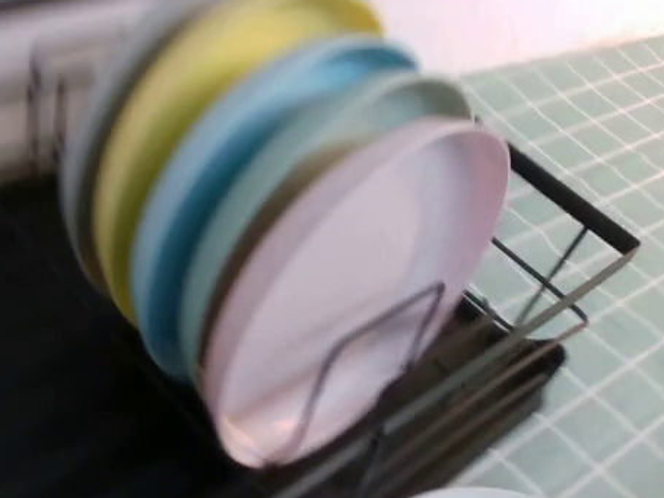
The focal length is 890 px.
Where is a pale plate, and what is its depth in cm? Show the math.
Location: (396, 221)
Edges: (220, 440), (481, 127)
Span in pixels = √((481 − 220)² + (440 − 127)²) = 408 px
True span ≈ 17.5 cm
Depth = focal length × true span / span in pixels = 890 × 17.5 / 408 = 38.2 cm
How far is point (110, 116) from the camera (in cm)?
39.8
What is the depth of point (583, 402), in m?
0.575
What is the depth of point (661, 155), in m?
0.859
